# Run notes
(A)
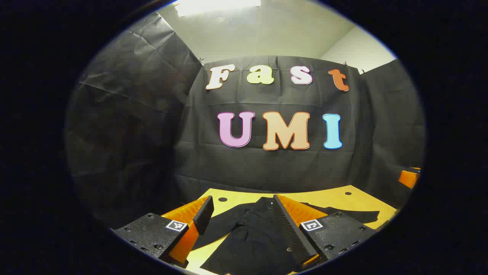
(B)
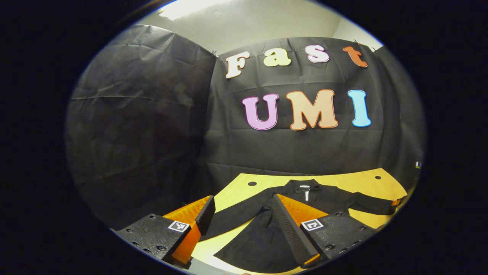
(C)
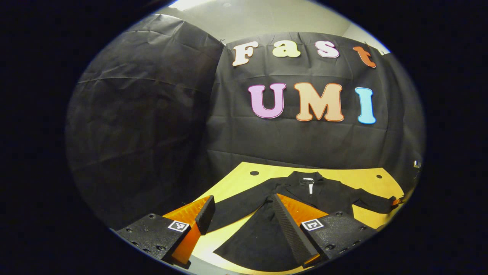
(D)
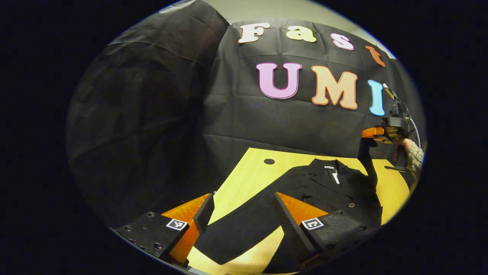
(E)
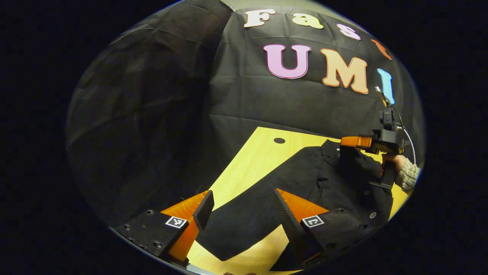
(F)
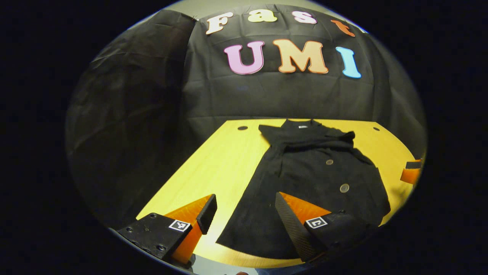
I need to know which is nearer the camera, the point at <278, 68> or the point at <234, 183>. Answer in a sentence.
Of the point at <278, 68> and the point at <234, 183>, the shallower in depth is the point at <234, 183>.
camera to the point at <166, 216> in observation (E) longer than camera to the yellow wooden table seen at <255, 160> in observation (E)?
No
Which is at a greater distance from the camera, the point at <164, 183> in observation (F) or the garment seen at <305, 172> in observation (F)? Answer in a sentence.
Given the point at <164, 183> in observation (F) and the garment seen at <305, 172> in observation (F), the farther one from the lens is the point at <164, 183> in observation (F).
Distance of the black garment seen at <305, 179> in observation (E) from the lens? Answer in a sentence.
From where the picture was taken, the black garment seen at <305, 179> in observation (E) is about 10.8 inches away.
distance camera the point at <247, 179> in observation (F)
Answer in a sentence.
The distance between the lens and the point at <247, 179> in observation (F) is 10.6 inches.
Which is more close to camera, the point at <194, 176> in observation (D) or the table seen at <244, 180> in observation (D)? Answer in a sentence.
Comparing the point at <194, 176> in observation (D) and the table seen at <244, 180> in observation (D), the smaller distance from the camera belongs to the table seen at <244, 180> in observation (D).
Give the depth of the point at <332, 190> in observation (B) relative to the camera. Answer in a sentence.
The scene depth at the point at <332, 190> in observation (B) is 16.7 inches.
